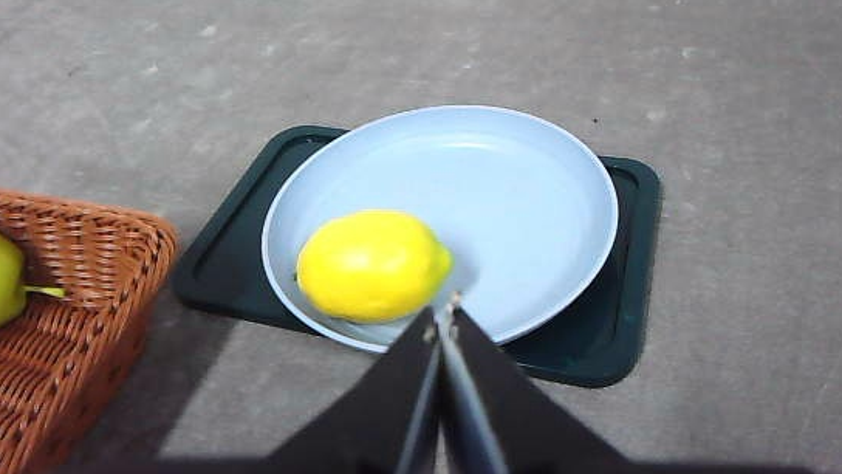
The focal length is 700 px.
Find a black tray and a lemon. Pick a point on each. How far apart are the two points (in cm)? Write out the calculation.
Black tray: at (616, 340), depth ≈ 34.4 cm
Lemon: at (375, 264), depth ≈ 33.6 cm
Offset in the image plane ≈ 12.4 cm
Depth offset = 34.4 - 33.6 = 0.8 cm
Total distance = sqrt(offset in the image plane^2 + depth offset^2) = sqrt(12.4^2 + 0.8^2) = 12.4 cm
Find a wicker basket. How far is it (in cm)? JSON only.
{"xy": [73, 287], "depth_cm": 40.6}
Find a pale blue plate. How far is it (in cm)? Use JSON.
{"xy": [525, 192], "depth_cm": 42.2}
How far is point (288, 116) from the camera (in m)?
0.54
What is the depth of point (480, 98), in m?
0.52
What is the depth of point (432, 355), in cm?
10.8
